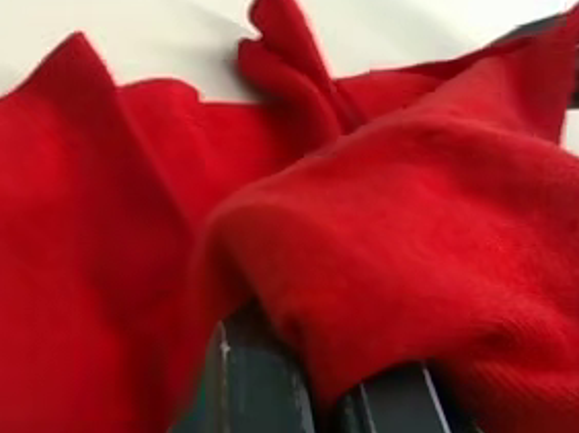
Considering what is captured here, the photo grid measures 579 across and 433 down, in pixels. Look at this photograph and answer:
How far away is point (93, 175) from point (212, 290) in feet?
0.329

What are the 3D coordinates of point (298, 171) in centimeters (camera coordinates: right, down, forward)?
(0.1, -0.6, 10.1)

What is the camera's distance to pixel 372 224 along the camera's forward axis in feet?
0.280

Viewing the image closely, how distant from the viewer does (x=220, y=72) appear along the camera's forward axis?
0.273 m

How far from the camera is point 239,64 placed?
11.05 inches

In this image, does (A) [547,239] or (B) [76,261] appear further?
(B) [76,261]

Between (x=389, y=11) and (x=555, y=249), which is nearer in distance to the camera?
(x=555, y=249)

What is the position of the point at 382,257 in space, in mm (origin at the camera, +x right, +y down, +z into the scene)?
(9, 4, 79)

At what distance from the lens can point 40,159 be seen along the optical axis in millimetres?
184

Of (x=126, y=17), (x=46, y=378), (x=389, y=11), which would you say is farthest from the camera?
(x=389, y=11)

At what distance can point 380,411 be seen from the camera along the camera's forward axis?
0.067 m

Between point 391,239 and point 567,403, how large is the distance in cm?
2.2

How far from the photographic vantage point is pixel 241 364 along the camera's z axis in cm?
7.1

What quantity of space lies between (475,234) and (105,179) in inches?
4.52

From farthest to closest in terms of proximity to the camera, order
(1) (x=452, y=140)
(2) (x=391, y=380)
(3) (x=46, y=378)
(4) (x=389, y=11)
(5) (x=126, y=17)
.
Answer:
1. (4) (x=389, y=11)
2. (5) (x=126, y=17)
3. (3) (x=46, y=378)
4. (1) (x=452, y=140)
5. (2) (x=391, y=380)

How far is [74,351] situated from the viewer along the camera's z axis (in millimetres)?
159

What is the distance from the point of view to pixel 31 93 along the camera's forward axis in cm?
20.2

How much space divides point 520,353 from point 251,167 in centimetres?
16.3

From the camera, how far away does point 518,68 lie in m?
0.244

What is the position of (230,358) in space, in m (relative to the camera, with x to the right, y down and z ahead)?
(-0.005, 0.013, 0.071)

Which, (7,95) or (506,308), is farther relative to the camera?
(7,95)

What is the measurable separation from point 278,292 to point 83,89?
0.138 metres
